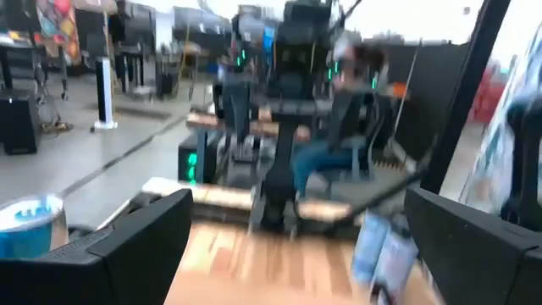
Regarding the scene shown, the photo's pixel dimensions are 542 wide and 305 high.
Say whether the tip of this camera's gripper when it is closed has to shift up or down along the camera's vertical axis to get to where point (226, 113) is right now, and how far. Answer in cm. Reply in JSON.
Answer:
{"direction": "up", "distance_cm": 6.8}

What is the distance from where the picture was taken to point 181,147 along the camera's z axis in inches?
89.51

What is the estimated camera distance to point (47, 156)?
2931mm

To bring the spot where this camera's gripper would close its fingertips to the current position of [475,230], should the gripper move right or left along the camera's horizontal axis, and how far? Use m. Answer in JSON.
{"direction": "right", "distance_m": 0.044}

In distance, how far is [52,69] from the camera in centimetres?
464.7

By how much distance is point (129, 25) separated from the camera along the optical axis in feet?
16.33

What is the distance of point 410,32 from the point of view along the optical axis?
161.54 inches

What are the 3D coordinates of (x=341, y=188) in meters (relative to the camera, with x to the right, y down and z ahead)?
(0.705, 0.344, 2.806)

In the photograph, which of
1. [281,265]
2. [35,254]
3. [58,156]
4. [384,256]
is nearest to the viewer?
[35,254]

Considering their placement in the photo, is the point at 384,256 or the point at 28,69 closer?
the point at 384,256

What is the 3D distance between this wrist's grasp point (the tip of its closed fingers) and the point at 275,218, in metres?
0.61

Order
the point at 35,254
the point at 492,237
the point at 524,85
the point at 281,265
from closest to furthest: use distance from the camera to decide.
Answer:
the point at 492,237
the point at 35,254
the point at 281,265
the point at 524,85

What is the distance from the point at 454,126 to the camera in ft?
1.97

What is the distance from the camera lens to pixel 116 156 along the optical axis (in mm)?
3120

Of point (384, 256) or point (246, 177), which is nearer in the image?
point (384, 256)

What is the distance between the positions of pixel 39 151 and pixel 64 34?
254.8 cm

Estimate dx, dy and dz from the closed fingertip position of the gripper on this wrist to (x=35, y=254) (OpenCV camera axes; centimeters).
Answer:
(-20.7, 6.4, 11.6)

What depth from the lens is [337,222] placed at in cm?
71.1

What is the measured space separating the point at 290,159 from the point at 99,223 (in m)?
1.91

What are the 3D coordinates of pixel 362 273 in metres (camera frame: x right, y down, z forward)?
(0.189, 0.247, 0.571)

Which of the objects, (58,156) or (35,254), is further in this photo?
(58,156)

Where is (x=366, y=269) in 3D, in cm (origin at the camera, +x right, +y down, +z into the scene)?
(19.4, 23.8, 56.5)

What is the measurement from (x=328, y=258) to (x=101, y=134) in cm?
404.7

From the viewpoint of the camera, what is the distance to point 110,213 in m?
2.12

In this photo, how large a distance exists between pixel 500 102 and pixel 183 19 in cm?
505.5

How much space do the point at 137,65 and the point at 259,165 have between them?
3.90 meters

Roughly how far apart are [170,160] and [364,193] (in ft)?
7.32
